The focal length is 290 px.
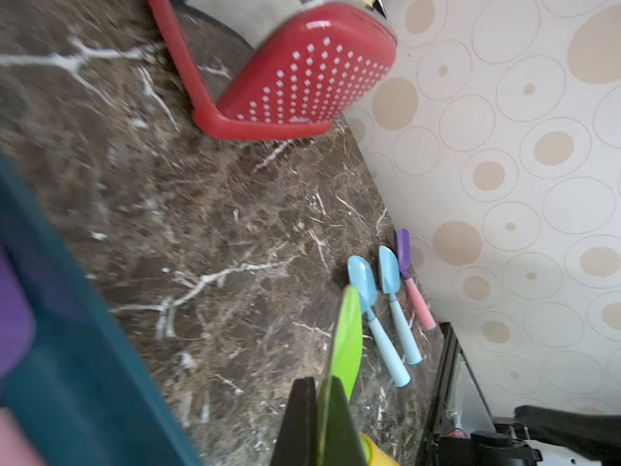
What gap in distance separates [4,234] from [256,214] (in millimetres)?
225

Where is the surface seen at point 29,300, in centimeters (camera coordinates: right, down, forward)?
(-17.3, 3.9, 18.0)

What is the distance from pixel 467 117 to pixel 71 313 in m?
0.68

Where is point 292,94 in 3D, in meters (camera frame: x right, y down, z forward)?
(-0.020, -0.150, 0.329)

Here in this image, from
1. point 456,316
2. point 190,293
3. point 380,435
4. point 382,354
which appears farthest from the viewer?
point 456,316

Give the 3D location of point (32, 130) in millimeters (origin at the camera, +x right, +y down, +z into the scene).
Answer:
(-213, -74, 222)

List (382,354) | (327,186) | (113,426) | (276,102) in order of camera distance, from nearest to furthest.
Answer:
(113,426), (276,102), (382,354), (327,186)

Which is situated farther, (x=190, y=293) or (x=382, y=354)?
(x=382, y=354)

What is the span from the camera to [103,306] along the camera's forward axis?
0.528 feet

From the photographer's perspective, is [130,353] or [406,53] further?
[406,53]

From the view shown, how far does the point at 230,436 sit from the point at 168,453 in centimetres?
10.4

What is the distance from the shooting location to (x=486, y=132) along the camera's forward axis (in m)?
0.58

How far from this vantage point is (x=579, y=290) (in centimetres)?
57.6

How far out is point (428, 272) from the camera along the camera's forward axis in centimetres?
73.2

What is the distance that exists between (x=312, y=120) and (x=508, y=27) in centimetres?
41.3

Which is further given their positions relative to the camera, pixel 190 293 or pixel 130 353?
pixel 190 293

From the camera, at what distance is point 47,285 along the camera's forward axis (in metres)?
0.17

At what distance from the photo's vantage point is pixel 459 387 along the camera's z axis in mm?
641

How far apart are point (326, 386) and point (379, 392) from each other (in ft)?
1.34

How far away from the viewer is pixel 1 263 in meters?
0.17

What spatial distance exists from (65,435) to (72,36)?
30.5 centimetres

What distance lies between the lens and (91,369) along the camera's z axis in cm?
18.0

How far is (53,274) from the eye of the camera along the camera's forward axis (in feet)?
0.52
